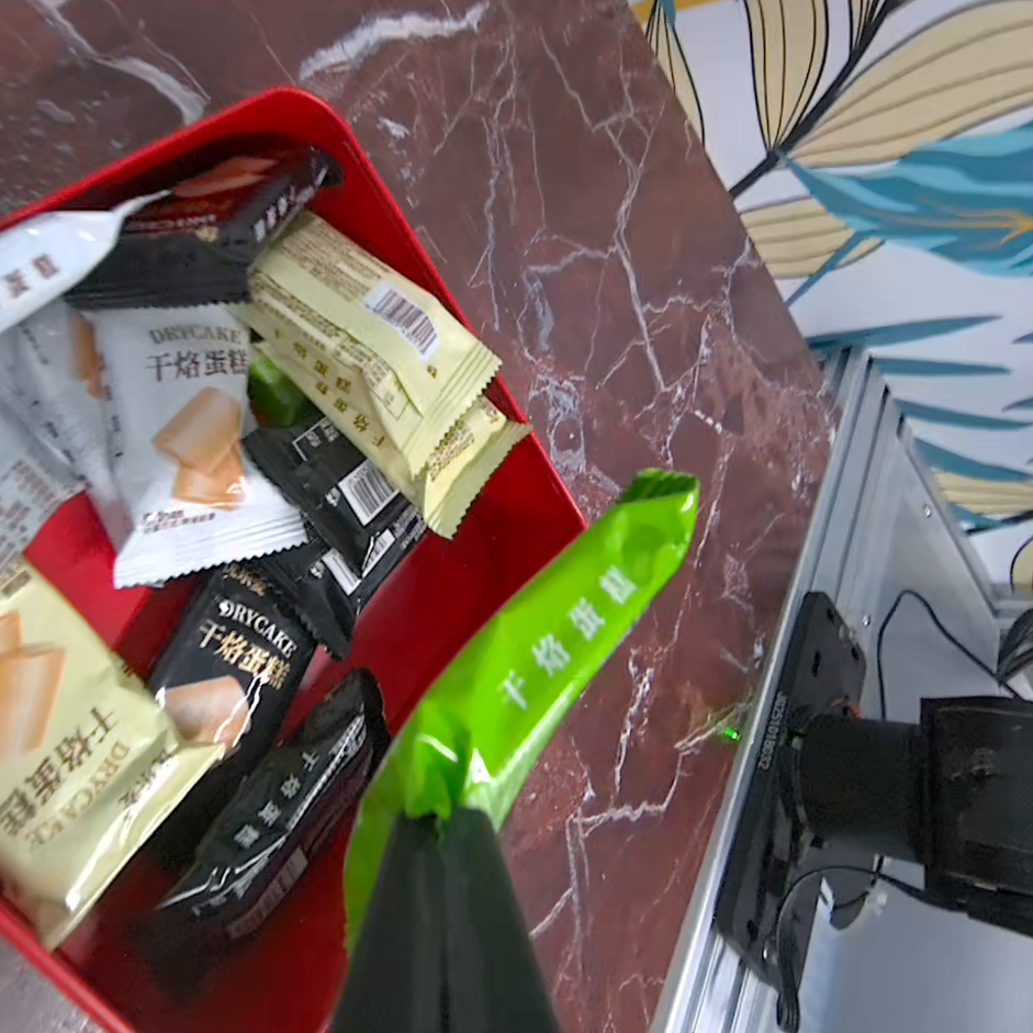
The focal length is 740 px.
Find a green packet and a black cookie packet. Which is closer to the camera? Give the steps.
Green packet: pixel (472, 740), depth ≈ 9.7 cm
Black cookie packet: pixel (187, 250), depth ≈ 18.2 cm
Comparison: 9.7 < 18.2
Closer: green packet
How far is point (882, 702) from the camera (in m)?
0.51
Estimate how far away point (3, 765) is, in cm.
17.1
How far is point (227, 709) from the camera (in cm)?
21.3
